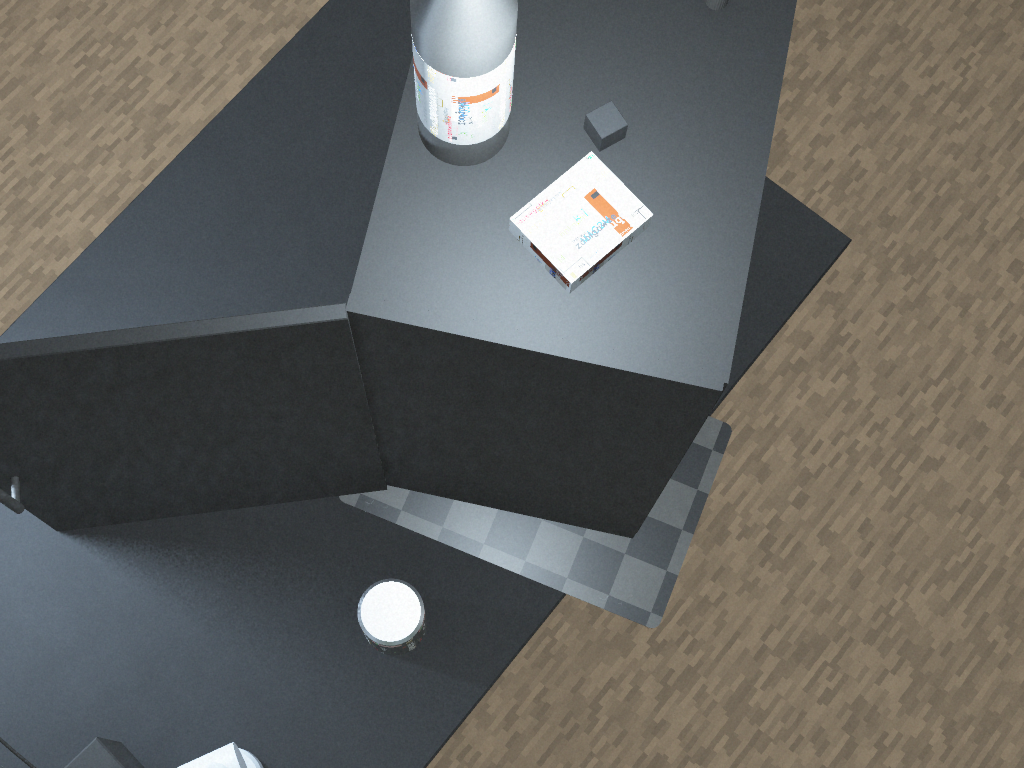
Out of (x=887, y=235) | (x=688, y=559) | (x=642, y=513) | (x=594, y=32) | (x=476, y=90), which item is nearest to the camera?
(x=476, y=90)

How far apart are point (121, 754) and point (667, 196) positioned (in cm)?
88.7

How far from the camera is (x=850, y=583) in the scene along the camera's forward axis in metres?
2.694

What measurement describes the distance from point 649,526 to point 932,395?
1214 millimetres

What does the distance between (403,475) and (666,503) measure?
32.4cm

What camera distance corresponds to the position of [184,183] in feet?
6.176

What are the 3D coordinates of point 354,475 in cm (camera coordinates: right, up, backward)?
(-17.9, -10.4, -168.0)

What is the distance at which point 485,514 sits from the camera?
5.816 ft

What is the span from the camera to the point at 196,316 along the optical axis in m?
1.833

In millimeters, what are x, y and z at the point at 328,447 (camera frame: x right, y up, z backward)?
(-192, -66, -1543)

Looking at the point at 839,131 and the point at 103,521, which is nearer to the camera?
the point at 103,521

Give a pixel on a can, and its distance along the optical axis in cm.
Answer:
(392, 616), 162.7 cm

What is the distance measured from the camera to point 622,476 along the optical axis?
4.886 ft

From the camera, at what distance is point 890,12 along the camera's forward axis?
303.0 cm

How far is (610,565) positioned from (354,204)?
56.1 cm

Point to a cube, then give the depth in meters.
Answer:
[605, 126], 1.192 meters

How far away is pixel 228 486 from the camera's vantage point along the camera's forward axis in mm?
1648

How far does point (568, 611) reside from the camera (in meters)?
2.663

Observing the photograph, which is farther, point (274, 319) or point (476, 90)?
point (274, 319)
